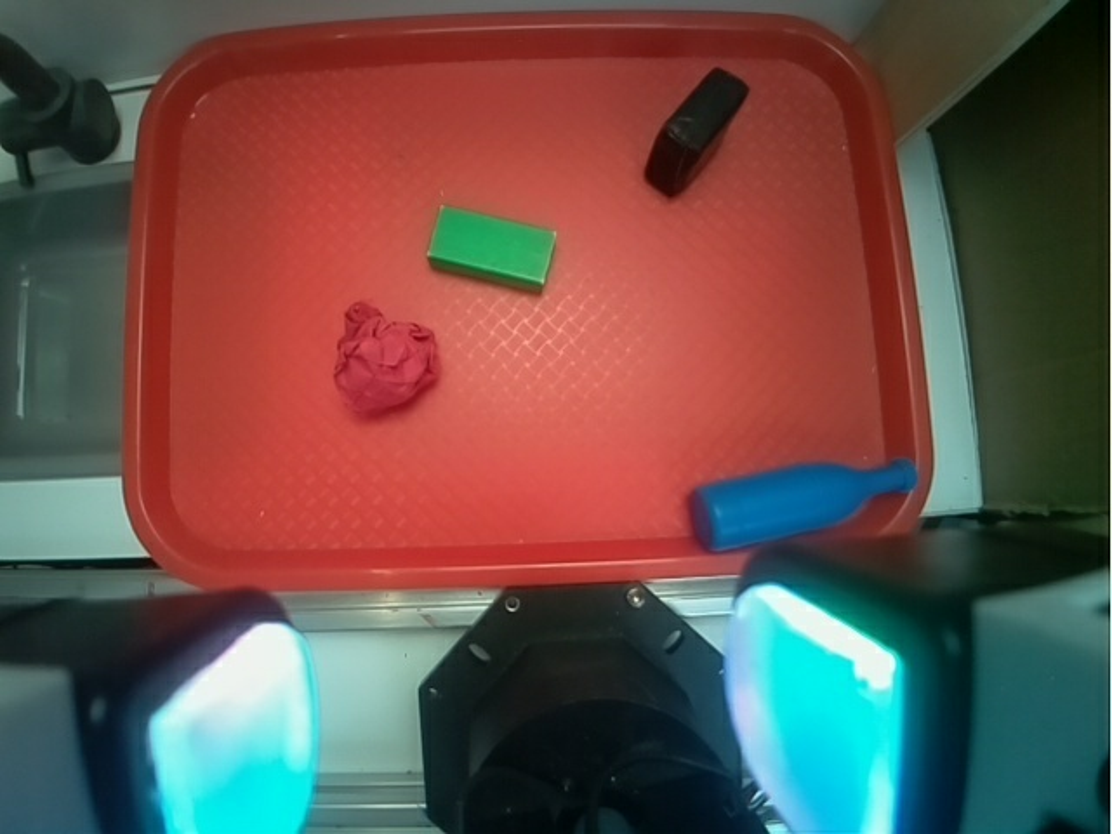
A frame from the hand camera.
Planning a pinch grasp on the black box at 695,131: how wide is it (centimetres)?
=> 2.5
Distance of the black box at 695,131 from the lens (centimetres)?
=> 27.1
